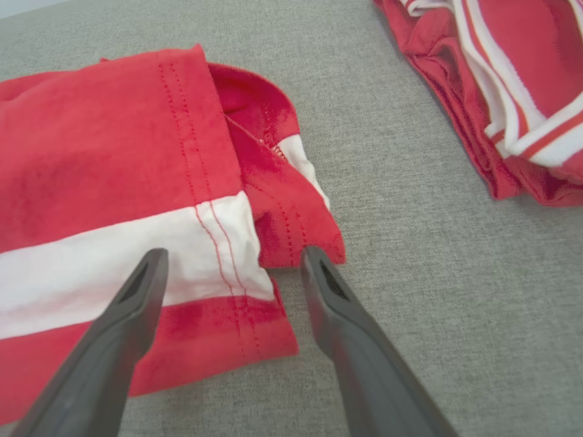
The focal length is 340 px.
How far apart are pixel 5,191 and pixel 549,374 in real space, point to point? They're about 205 millimeters apart.
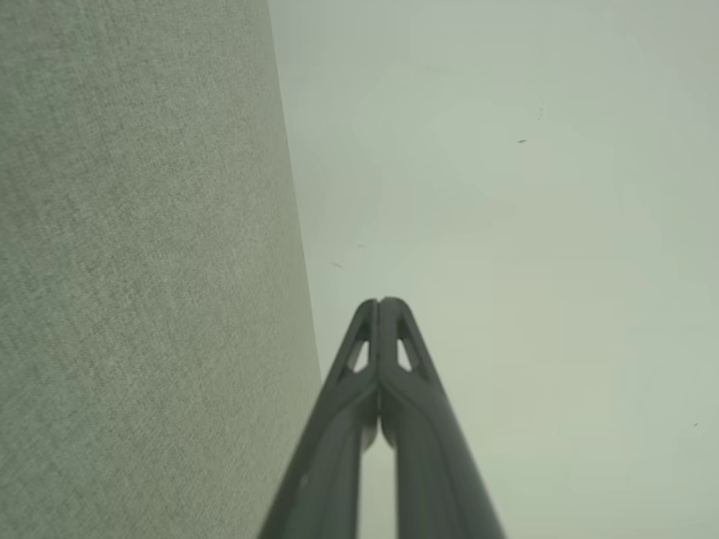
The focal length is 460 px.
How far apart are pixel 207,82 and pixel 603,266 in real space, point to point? They're about 445 millimeters apart.
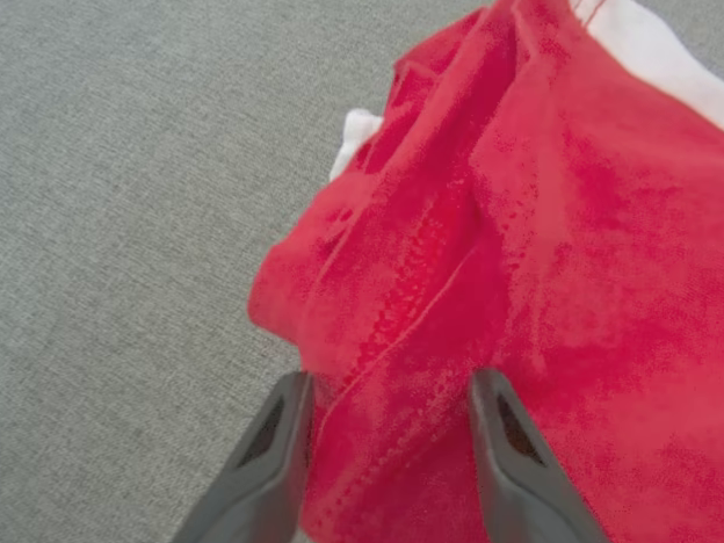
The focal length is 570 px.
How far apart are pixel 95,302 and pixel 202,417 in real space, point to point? They're about 56 millimeters apart.
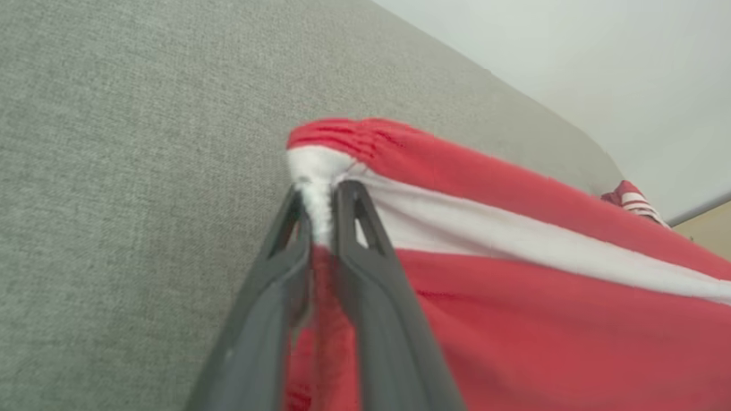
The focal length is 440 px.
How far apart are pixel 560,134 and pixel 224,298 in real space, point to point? They're about 500 millimeters apart.
